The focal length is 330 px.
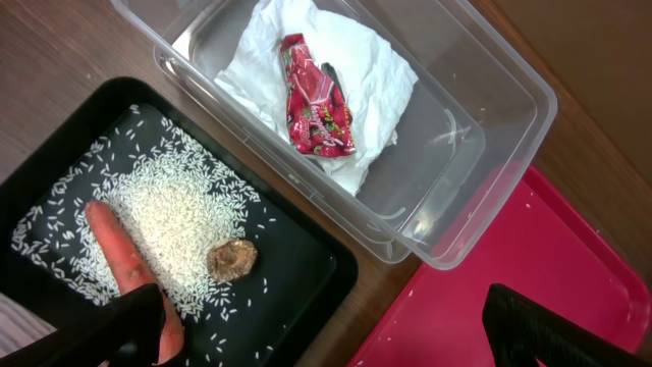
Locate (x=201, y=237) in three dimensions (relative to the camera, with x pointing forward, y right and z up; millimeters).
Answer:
(306, -117, -49)

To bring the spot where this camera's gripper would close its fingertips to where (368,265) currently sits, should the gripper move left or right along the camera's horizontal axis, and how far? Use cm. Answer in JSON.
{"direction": "right", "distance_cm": 4.4}

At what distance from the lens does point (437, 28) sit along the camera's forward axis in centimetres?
29.3

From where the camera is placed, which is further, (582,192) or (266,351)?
(582,192)

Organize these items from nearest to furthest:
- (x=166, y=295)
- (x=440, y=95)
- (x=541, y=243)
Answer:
(x=166, y=295) → (x=440, y=95) → (x=541, y=243)

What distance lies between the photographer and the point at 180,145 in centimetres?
30.6

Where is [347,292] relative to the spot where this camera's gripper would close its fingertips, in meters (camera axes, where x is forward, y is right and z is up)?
(0.211, 0.020, -0.066)

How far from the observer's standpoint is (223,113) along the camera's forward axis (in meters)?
0.314

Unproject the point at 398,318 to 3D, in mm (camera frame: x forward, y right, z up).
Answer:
(350, 76, -143)

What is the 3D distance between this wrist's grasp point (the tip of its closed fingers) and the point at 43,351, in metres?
0.062

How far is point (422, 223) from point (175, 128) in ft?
0.868

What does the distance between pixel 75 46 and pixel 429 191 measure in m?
0.368

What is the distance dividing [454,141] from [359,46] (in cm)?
14.9

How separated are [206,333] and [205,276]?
53 mm

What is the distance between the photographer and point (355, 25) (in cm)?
32.3

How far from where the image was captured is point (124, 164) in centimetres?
29.4

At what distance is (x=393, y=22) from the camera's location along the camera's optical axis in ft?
1.101

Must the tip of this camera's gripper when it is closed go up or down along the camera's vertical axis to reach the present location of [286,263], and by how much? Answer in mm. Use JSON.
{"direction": "down", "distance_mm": 44}

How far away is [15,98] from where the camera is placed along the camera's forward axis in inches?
11.08

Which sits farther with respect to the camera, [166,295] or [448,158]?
[448,158]

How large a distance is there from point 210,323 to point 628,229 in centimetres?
52.7

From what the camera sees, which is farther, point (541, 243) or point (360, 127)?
point (541, 243)

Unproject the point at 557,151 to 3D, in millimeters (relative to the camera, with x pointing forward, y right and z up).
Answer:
(410, 289, 41)

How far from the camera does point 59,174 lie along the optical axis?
0.280 metres

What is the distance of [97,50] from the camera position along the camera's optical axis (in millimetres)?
298

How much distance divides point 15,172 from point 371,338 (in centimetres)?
34.2

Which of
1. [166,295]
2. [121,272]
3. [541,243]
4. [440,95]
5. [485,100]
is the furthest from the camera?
[541,243]
